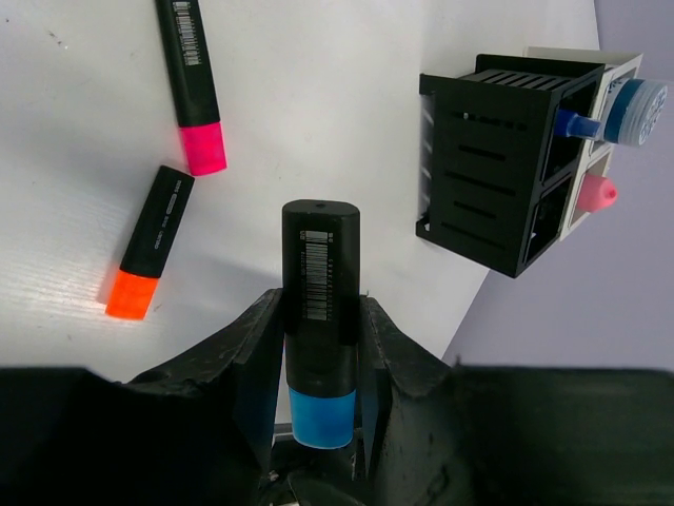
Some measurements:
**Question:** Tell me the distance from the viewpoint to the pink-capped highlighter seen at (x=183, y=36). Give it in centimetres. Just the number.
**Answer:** 23.2

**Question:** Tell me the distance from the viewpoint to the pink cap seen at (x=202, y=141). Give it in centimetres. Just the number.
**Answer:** 26.2

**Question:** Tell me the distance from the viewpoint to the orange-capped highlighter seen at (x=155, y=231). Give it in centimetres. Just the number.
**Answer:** 26.5

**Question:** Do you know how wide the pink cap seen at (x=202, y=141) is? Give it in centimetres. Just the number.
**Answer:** 2.5

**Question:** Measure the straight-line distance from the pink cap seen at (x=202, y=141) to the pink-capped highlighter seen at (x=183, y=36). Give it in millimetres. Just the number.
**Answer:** 60

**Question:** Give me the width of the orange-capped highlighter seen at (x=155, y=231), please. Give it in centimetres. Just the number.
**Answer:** 2.4

